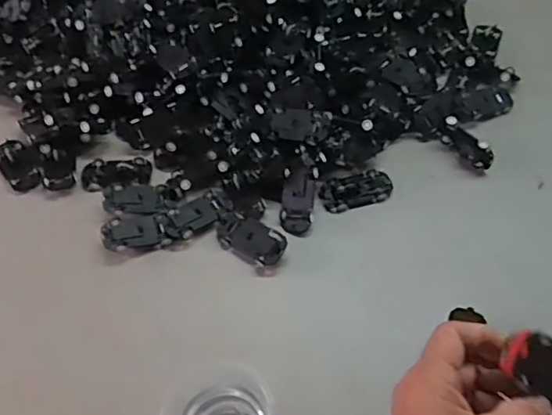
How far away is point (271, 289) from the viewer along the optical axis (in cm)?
48.8

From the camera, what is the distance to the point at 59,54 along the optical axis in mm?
629

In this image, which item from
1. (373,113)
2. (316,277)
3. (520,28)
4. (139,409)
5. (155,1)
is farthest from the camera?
(520,28)

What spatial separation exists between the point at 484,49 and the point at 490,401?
1.442 ft

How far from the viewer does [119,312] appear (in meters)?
0.48

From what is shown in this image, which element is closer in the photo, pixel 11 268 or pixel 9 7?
pixel 11 268

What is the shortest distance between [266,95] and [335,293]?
20.7 centimetres

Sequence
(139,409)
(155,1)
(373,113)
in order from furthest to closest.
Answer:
(155,1)
(373,113)
(139,409)

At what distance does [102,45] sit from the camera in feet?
2.00

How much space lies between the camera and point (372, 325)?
473mm

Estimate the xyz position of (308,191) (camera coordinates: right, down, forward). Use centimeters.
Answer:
(2.9, -1.4, 51.5)

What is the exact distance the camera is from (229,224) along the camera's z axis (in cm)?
51.3

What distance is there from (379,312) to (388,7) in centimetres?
37.3

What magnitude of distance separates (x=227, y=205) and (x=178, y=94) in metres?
0.13

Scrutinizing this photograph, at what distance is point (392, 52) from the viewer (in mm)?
630

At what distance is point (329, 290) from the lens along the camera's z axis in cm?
48.7

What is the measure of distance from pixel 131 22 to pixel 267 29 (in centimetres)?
14.9

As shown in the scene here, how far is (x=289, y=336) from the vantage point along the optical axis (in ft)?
1.55

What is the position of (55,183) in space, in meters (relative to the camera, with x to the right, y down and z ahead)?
(-0.207, -0.022, 0.542)

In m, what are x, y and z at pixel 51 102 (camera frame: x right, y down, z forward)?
(-0.219, -0.102, 0.566)

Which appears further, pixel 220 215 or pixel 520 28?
pixel 520 28

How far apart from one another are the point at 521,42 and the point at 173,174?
49.4 cm
